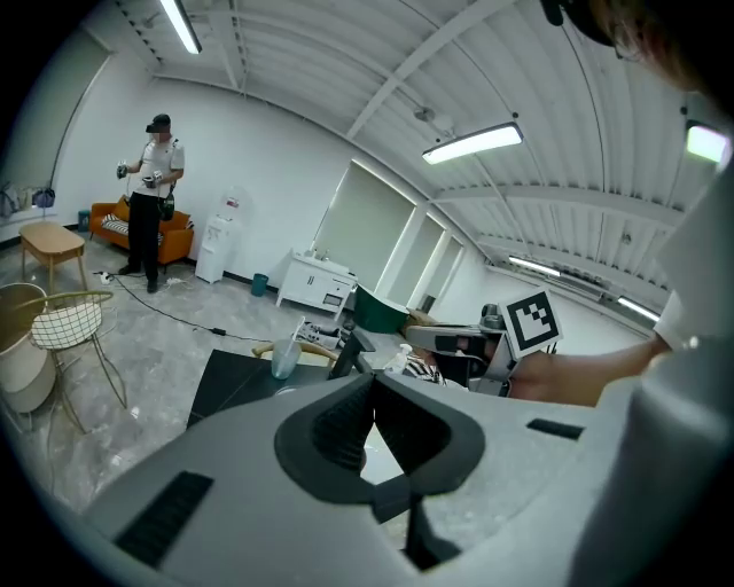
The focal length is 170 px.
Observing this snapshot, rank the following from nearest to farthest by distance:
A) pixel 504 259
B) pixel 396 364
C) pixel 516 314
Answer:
1. pixel 516 314
2. pixel 396 364
3. pixel 504 259

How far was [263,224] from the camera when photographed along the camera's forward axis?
219.4cm

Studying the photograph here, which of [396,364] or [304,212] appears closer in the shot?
[396,364]

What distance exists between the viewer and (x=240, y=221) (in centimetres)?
203.9

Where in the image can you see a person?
[148,201]

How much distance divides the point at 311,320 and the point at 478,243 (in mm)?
4069

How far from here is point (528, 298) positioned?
14.8 centimetres

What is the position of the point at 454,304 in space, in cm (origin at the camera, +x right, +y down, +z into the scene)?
(236.2, 34.0, 450.4)

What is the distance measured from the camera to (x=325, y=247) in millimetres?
2764

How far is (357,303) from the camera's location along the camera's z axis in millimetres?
2907

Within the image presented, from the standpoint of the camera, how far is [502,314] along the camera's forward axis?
0.158m

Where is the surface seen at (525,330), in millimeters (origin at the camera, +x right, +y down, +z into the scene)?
(164, 41, 144)

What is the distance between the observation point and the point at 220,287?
1.897m

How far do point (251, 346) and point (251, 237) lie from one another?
5.420 ft

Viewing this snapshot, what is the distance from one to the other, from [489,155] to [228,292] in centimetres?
356.7

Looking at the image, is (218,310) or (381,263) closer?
(218,310)

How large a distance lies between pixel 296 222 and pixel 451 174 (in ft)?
8.080

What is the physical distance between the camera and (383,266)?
3.375 meters
